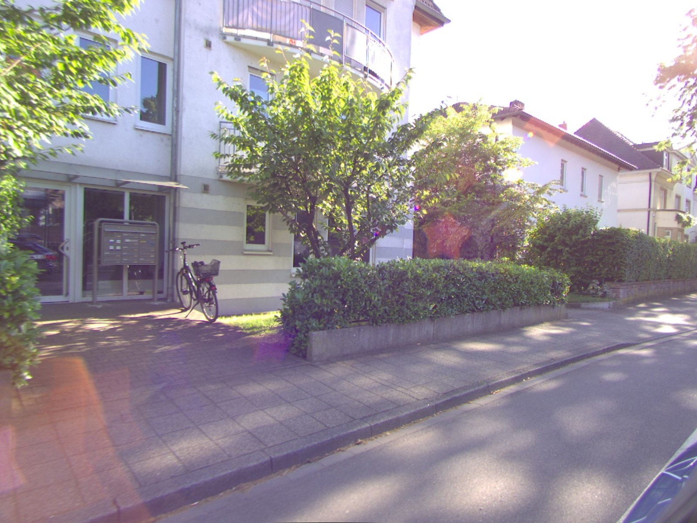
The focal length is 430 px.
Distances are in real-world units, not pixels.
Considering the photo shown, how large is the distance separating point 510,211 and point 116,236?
13657 millimetres

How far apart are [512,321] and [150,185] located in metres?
7.65

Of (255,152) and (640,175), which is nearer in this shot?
(255,152)

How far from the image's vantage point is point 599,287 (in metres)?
13.8

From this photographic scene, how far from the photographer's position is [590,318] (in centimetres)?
1063

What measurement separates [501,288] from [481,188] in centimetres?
1008

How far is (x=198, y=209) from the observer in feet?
28.1

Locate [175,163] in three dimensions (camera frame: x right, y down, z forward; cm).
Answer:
(-343, -187, 842)

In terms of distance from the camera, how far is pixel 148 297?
8.53 meters

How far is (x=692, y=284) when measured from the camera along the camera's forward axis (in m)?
19.7

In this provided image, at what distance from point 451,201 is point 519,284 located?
346 inches

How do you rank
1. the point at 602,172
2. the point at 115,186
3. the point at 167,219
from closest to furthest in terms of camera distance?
the point at 115,186
the point at 167,219
the point at 602,172

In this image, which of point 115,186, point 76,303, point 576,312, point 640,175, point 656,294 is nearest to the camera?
point 76,303

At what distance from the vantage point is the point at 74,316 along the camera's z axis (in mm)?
6465

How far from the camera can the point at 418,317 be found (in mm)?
6654

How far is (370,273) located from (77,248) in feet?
21.9

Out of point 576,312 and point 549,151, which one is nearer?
point 576,312

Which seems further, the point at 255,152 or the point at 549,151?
the point at 549,151

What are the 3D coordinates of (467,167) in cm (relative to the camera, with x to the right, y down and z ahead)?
(465, -353, 1712)

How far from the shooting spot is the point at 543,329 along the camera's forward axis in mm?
8544

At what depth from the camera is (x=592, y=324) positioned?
9.70 m

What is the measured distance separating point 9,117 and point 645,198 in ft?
132

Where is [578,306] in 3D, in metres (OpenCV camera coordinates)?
(6.75, 1.27, 13.05)
